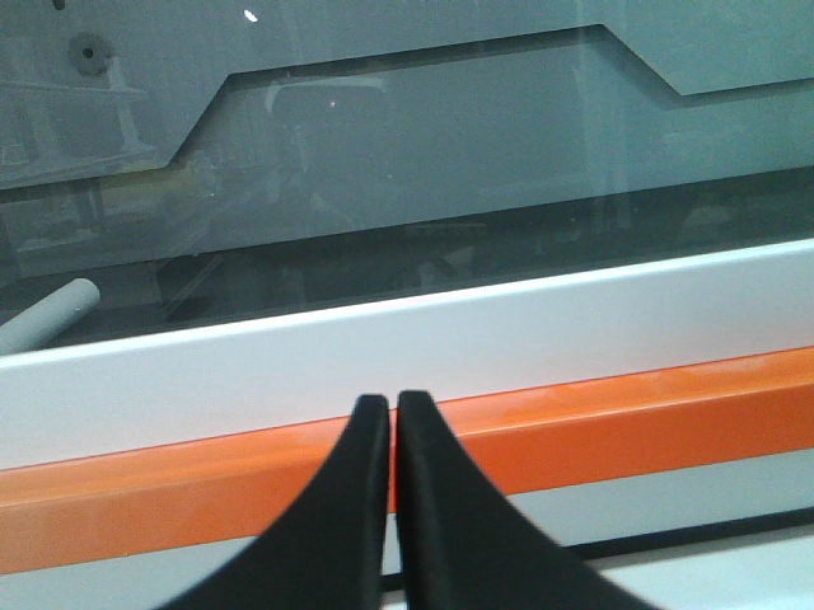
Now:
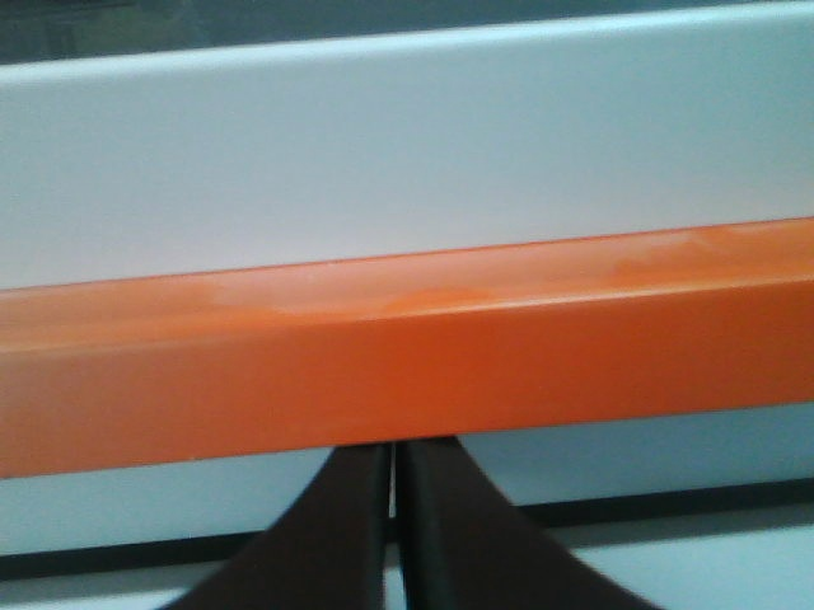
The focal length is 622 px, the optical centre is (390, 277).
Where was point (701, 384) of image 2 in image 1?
[550, 466]
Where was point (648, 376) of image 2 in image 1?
[522, 464]
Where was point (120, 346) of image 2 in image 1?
[259, 463]
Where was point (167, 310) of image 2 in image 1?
[277, 443]
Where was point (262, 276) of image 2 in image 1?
[323, 421]
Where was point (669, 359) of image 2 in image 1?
[531, 454]
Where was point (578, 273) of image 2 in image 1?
[485, 412]
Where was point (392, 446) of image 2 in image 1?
on the gripper
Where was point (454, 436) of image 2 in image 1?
on the gripper
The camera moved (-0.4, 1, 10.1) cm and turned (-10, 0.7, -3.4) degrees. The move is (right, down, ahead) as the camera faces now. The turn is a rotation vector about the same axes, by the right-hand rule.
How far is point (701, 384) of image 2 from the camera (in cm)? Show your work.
Same point in image 1: (550, 466)
Lens distortion: small
With the camera's turn undone = (550, 466) rotated by (10, -0.7, 3.4) degrees = (528, 360)
Parallax in x = 528 − 701 = -173 px
Pixels from centre = 528 − 390 = 138 px
Depth = (focal length × move right − pixels from centre × move ahead) ÷ parallax = (622 × (-0.4) − 138 × 10.1) ÷ (-173) = (-248.8 − 1393.8) ÷ (-173) = -1642.6 ÷ (-173) = 9.5 cm
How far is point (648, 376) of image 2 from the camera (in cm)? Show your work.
Same point in image 1: (522, 464)
Lens distortion: small
With the camera's turn undone = (522, 464) rotated by (10, -0.7, 3.4) degrees = (502, 357)
Parallax in x = 502 − 648 = -146 px
Pixels from centre = 502 − 390 = 112 px
Depth = (focal length × move right − pixels from centre × move ahead) ÷ parallax = (622 × (-0.4) − 112 × 10.1) ÷ (-146) = (-248.8 − 1131.2) ÷ (-146) = -1380 ÷ (-146) = 9.5 cm
